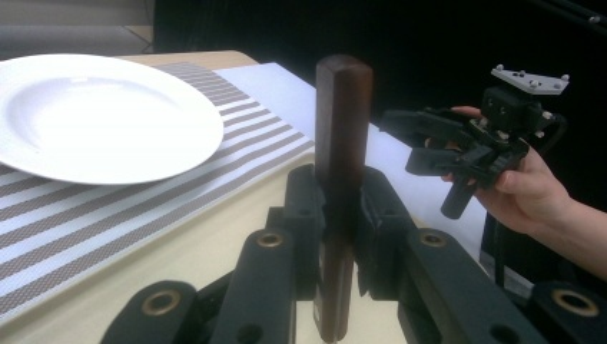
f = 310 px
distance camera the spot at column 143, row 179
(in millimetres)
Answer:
Roughly 250 mm
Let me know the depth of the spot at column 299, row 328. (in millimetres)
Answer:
Roughly 236 mm
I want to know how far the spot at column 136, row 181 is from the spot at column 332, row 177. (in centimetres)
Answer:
Roughly 21.4 cm
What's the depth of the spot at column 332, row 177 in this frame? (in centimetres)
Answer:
Roughly 8.1 cm
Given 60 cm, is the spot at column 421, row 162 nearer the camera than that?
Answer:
Yes
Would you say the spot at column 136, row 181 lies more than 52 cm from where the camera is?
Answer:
No
